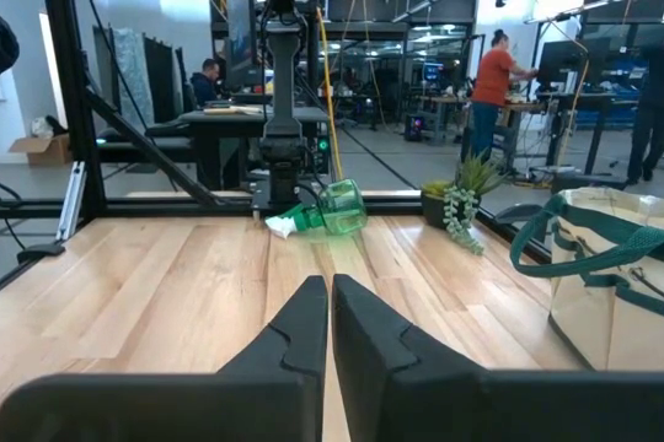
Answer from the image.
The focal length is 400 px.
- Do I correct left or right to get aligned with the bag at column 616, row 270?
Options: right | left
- right
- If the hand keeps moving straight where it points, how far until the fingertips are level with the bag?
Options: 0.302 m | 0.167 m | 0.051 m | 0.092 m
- 0.167 m
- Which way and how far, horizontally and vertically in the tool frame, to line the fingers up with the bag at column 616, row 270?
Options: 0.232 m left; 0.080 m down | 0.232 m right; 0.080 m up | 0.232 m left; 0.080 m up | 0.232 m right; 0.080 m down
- 0.232 m right; 0.080 m down
